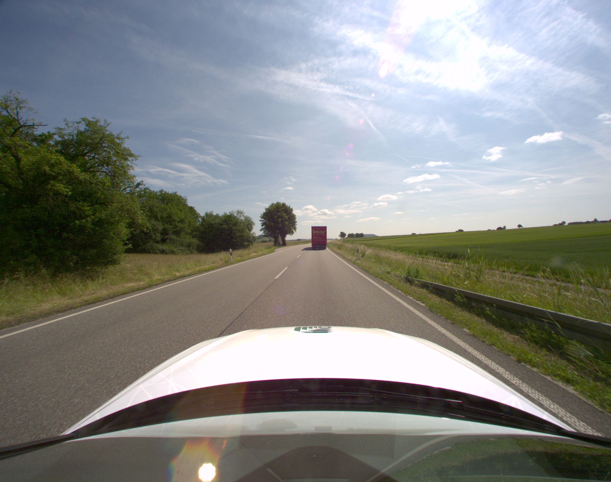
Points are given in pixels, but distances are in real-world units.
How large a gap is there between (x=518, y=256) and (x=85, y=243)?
2887cm

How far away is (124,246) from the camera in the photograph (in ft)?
40.7

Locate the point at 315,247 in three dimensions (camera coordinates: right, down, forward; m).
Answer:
(0.99, 1.30, 37.72)

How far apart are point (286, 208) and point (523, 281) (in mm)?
59552

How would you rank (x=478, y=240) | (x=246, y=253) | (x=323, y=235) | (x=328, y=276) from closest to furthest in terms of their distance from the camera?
(x=328, y=276) → (x=246, y=253) → (x=323, y=235) → (x=478, y=240)

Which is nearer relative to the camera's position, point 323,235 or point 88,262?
point 88,262

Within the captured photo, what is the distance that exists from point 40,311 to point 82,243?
412 inches

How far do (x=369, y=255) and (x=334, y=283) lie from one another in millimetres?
13363

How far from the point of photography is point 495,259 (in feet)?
59.5

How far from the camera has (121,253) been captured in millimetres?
13335

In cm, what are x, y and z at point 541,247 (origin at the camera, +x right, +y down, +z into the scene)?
(2268, 77, 2242)

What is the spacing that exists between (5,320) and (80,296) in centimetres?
312

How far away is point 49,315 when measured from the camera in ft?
16.5

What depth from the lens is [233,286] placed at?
7.88 meters

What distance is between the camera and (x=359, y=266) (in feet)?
43.4

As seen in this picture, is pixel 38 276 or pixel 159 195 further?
pixel 159 195

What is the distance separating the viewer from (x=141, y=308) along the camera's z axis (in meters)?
5.50

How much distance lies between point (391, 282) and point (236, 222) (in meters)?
58.6

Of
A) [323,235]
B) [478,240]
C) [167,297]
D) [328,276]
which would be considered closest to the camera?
[167,297]

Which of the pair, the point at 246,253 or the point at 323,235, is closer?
the point at 246,253

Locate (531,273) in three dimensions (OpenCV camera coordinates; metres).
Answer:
(13.66, 2.06, 14.10)

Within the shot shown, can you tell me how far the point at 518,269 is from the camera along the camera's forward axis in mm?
15142

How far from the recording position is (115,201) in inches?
498
